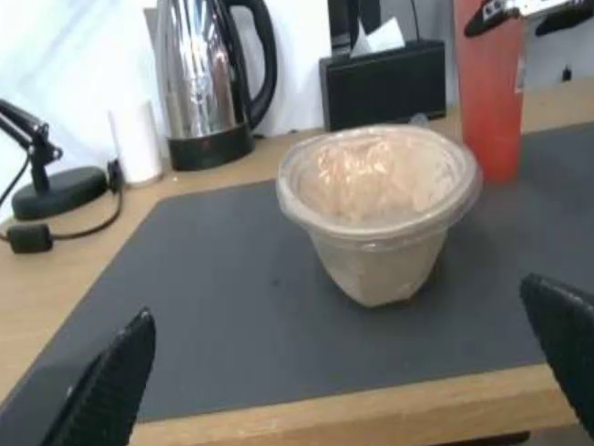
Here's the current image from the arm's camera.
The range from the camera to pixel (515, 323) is 28.0 centimetres.
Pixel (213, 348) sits 31.0 centimetres from the camera.
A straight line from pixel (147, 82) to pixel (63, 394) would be 84.7 centimetres long.
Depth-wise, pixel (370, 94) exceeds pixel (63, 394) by 66.6 centimetres.
